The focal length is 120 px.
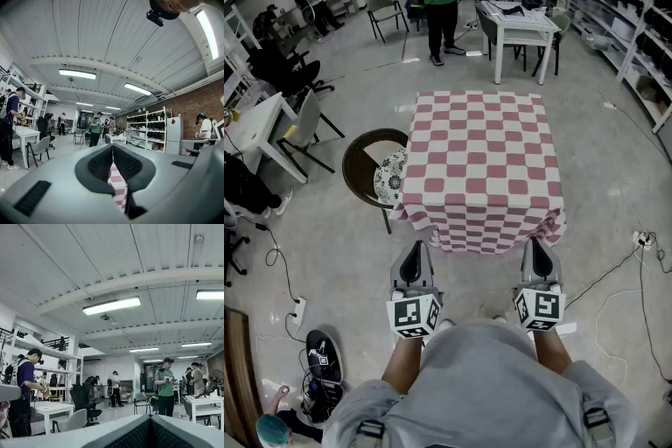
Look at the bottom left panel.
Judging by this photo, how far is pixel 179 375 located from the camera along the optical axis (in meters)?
3.844

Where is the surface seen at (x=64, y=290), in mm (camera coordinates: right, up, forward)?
(-974, 916, 2480)

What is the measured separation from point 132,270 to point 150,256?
1.257 ft

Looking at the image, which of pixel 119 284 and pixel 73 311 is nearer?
pixel 119 284

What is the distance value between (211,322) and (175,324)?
1.083 metres

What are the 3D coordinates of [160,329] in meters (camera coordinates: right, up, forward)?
(1.425, 0.233, 3.372)

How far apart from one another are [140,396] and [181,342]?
2.602 m

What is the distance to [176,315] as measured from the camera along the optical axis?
290.6 cm

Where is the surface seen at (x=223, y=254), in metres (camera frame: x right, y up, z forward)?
(1.487, 1.329, 1.126)

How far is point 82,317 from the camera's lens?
136.78 inches

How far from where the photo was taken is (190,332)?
3.542 meters

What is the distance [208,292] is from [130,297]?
4.303ft

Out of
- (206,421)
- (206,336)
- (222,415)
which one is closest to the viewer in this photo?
(222,415)

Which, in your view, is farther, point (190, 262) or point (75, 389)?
point (75, 389)

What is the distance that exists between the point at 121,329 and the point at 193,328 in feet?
7.286

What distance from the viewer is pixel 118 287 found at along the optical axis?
205.6cm

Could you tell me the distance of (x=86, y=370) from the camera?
5308mm

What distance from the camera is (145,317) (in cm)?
319.8

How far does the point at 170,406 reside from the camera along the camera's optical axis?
6.427 ft

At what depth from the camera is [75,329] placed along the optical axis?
4.079 metres

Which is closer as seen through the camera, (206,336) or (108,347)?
(206,336)

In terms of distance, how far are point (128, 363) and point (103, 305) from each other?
2979 millimetres

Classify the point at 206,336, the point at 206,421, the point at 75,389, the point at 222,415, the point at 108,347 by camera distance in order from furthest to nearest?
1. the point at 108,347
2. the point at 206,336
3. the point at 75,389
4. the point at 206,421
5. the point at 222,415
